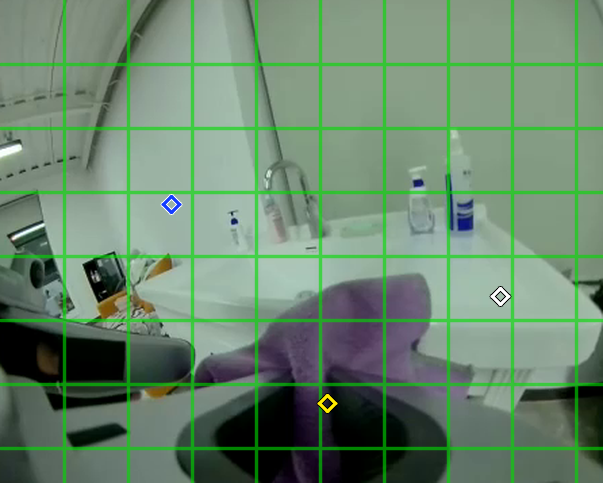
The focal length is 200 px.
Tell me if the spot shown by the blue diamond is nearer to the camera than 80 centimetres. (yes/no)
No
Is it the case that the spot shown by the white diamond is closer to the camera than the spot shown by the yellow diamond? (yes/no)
No
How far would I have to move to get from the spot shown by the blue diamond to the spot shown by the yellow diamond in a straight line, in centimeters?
149.7
